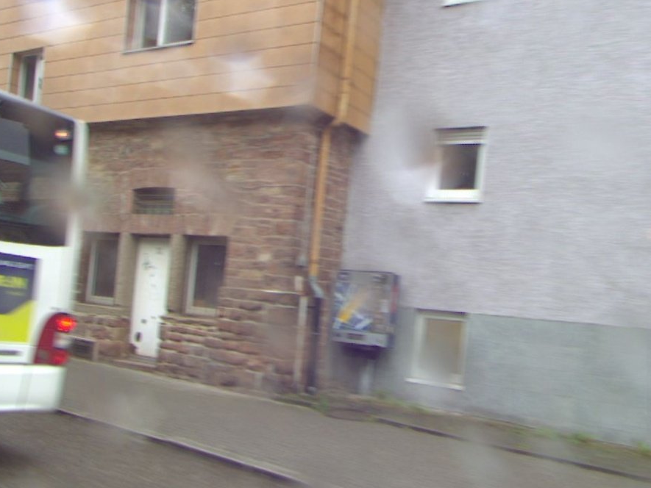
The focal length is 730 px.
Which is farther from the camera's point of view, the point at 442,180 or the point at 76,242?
the point at 442,180

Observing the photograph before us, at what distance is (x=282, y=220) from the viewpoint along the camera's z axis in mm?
10231

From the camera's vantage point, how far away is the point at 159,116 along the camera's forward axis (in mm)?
11589

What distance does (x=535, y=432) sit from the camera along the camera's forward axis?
908 cm

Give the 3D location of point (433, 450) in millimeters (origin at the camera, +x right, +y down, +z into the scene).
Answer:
(1167, 2143, 7612)

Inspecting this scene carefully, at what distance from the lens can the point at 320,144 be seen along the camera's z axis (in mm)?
10565

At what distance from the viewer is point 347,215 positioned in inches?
440

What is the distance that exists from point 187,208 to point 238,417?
388 cm

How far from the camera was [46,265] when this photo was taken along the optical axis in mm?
5737

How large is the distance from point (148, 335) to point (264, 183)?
10.7 feet

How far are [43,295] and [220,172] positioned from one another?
5.55 meters

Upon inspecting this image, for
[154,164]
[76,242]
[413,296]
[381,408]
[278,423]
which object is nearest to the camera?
[76,242]

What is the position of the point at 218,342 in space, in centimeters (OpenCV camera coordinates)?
(-156, 137, 1056)

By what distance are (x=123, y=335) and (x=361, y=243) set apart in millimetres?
4199

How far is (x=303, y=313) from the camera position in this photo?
10.1 metres

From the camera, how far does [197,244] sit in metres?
11.4

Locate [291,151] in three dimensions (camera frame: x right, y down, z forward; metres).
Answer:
(-0.46, -1.23, 10.32)

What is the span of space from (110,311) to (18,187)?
21.3ft

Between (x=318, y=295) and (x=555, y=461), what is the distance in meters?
4.05

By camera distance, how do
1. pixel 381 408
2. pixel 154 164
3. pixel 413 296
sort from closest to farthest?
pixel 381 408 → pixel 413 296 → pixel 154 164

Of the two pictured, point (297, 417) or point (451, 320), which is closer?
point (297, 417)

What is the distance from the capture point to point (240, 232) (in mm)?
10630

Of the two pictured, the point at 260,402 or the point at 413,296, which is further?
the point at 413,296
